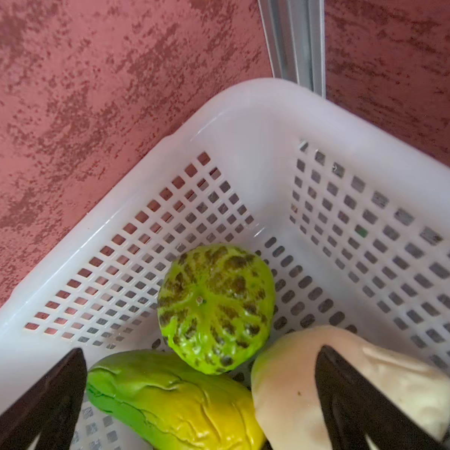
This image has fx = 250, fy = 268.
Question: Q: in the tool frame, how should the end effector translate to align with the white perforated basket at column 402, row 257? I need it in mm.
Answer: right 94, up 22

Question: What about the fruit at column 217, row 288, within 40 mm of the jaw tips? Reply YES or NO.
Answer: NO.

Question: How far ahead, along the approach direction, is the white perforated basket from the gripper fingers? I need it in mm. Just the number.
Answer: 32

